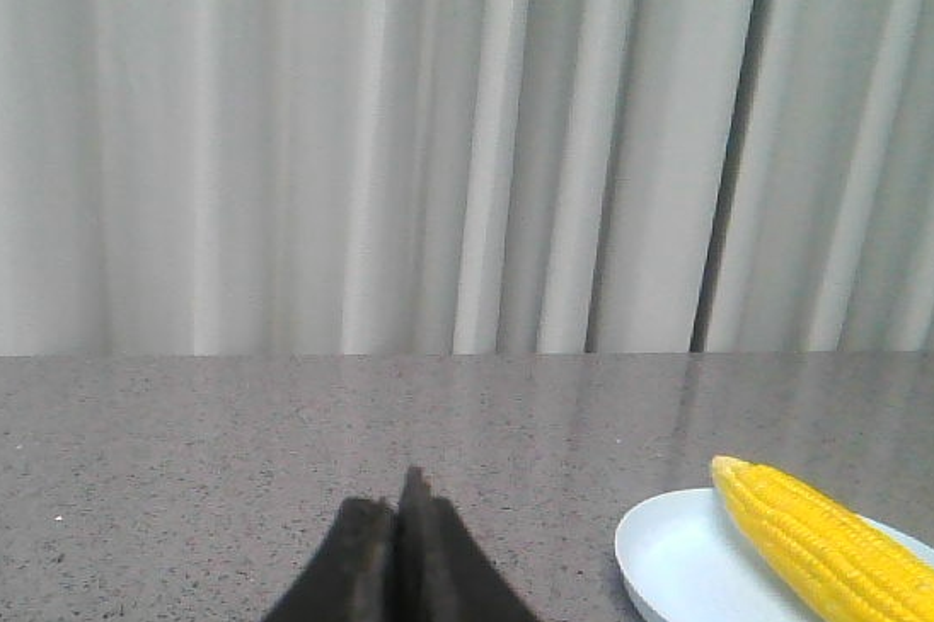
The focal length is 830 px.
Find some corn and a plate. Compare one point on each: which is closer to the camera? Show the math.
Corn: at (870, 588), depth: about 38.0 cm
Plate: at (699, 583), depth: about 44.1 cm
Depths: 38.0 < 44.1
Answer: corn
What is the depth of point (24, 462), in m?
0.538
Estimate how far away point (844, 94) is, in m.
0.792
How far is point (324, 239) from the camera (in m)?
0.755
